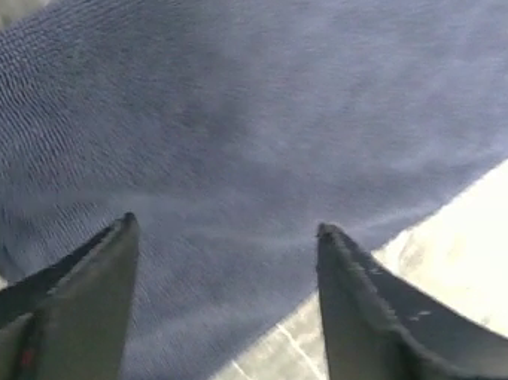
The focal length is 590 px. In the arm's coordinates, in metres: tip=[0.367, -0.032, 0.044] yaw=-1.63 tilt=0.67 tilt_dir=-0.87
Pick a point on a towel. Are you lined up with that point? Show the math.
Towel: pixel (341, 57)
Going straight down, the gripper lands at: (175, 181)
Gap right in the picture ~ 0.060 m
Gap up in the picture ~ 0.032 m
Picture right, in the arm's axes = (cos(yaw), sin(yaw)) = (cos(-1.63), sin(-1.63)) = (-0.059, -0.998)
Picture up, in the arm's axes = (-sin(yaw), cos(yaw)) = (0.998, -0.059)
Move = gap right * picture right + gap up * picture up = 0.060 * (-0.059, -0.998) + 0.032 * (0.998, -0.059) = (0.028, -0.062) m
New position = tip + move = (0.367, -0.032) + (0.028, -0.062) = (0.395, -0.094) m
Distance to move = sqrt(0.028**2 + (-0.062)**2) = 0.068 m
Lined up (within 0.02 m)? 0.068 >= 0.02, so no
